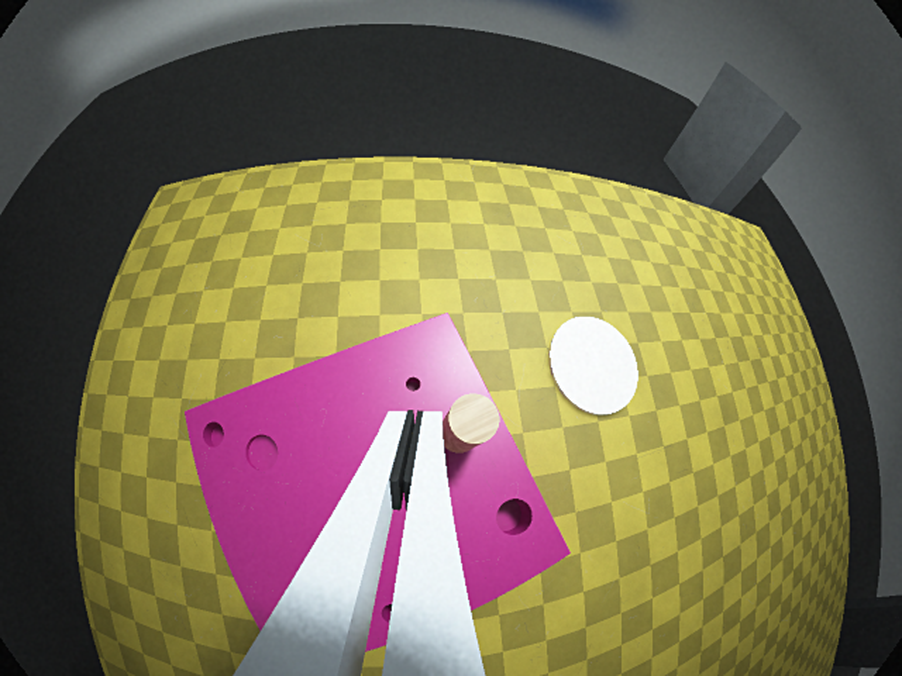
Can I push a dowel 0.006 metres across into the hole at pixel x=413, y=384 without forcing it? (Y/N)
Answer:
Y
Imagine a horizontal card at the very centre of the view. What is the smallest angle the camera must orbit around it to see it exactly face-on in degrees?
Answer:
26°
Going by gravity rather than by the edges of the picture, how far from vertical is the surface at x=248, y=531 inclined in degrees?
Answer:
90°
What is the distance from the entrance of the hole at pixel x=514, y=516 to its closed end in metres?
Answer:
0.019 metres
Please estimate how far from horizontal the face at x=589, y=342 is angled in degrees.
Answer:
0°
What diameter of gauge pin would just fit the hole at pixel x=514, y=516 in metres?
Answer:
0.022 metres
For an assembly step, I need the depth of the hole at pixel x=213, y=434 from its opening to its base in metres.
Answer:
0.011 metres
